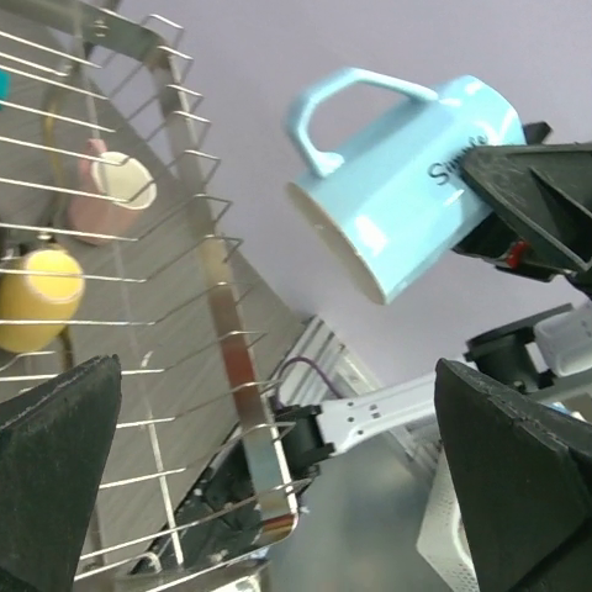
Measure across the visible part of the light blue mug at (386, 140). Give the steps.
Actual size ~ 10.0 cm
Endpoints: (330, 77), (467, 233)
Size in pixels = sqrt((467 - 330)**2 + (233 - 77)**2) = 208 px
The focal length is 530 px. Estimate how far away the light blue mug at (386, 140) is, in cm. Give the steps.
Depth = focal length * actual size / size in pixels = 530 * 10.0 / 208 = 25.5 cm
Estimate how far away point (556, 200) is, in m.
0.257
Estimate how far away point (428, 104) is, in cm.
26.0
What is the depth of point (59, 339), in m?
0.629
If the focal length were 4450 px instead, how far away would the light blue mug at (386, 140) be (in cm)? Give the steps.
Depth = focal length * actual size / size in pixels = 4450 * 10.0 / 208 = 213.9 cm
